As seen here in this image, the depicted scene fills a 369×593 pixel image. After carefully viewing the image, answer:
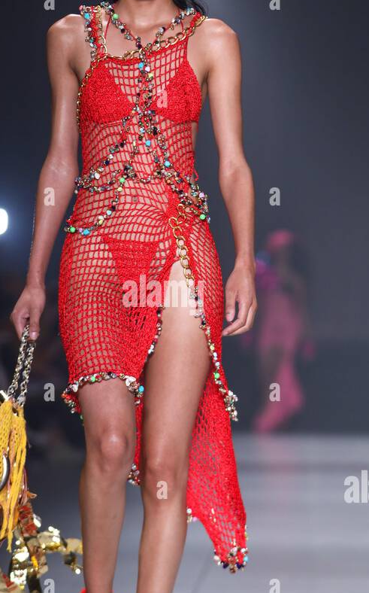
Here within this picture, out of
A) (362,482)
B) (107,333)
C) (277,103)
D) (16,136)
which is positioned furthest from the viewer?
(277,103)

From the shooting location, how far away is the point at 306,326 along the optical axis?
88.2 ft

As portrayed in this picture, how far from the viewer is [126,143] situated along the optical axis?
557cm

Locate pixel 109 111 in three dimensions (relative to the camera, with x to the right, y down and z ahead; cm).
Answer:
(-13, -32, 557)

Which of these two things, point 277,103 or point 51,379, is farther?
point 277,103

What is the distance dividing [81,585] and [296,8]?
17412 millimetres

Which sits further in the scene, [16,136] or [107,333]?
[16,136]

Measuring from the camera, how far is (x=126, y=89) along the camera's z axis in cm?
559

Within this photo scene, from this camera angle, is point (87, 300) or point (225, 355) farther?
point (225, 355)

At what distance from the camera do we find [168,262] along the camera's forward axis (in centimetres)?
552

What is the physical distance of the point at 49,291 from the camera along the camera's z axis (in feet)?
56.7

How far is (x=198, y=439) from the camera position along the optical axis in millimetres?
5935

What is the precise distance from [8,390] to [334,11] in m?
20.7

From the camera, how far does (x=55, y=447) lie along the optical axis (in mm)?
18285

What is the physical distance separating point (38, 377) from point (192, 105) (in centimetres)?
1234

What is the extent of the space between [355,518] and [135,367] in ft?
22.5

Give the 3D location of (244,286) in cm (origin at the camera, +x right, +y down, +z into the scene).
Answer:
(10, -2, 541)

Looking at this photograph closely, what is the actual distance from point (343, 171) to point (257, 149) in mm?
753

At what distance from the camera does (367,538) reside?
36.4ft

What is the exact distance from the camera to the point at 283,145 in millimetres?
27114

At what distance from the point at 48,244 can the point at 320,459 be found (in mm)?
12375

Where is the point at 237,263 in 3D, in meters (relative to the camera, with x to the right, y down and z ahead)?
(0.09, -0.06, 5.48)

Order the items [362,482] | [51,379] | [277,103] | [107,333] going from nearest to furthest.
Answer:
[107,333], [362,482], [51,379], [277,103]
